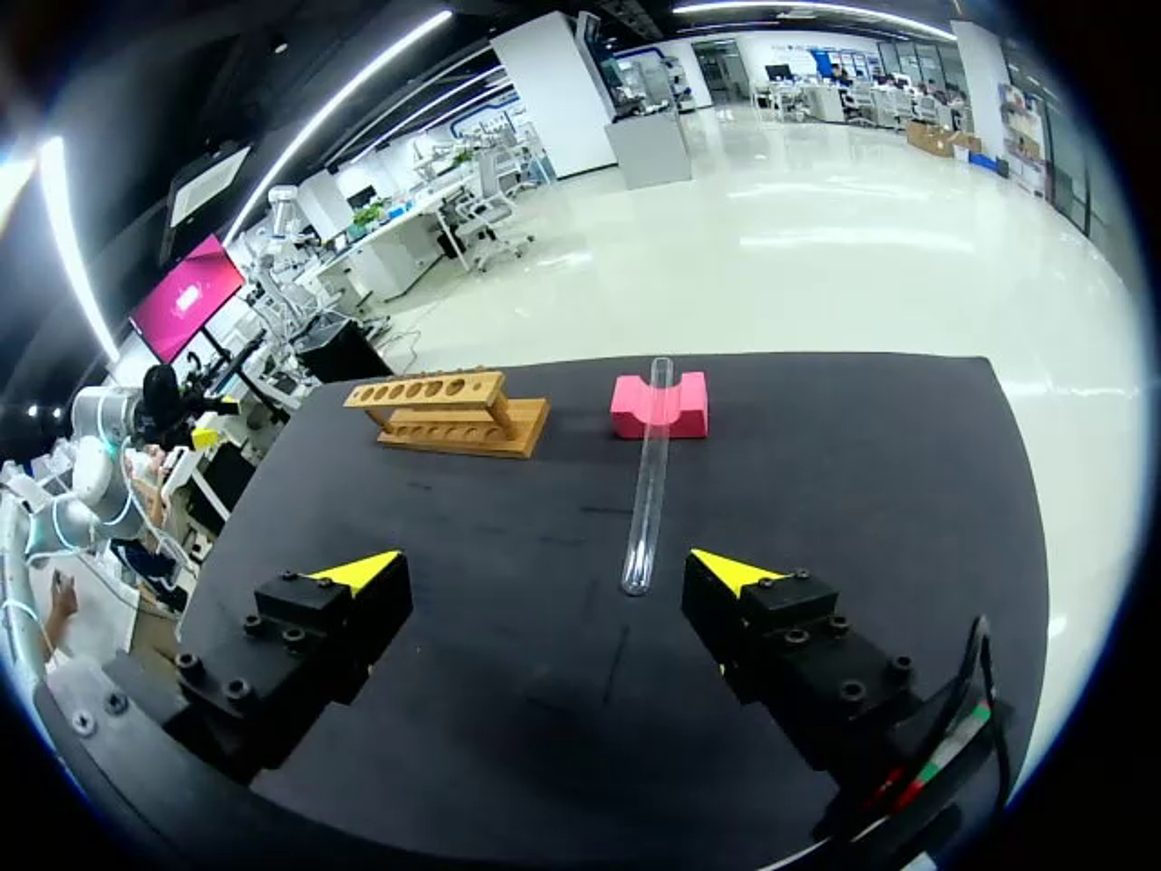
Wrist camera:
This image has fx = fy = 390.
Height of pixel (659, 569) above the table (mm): 0
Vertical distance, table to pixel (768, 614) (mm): 180
